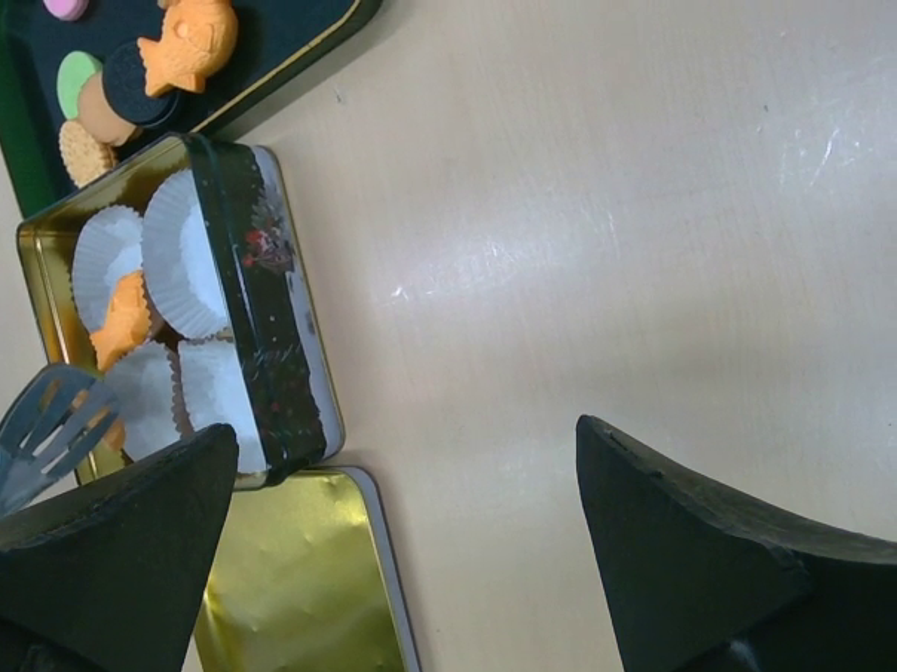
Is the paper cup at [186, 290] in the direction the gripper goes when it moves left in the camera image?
yes
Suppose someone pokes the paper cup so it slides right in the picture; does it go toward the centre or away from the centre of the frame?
toward the centre
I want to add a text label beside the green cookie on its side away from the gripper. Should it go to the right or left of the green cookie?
left
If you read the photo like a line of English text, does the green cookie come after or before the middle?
before
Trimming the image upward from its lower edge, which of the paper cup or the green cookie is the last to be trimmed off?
the green cookie
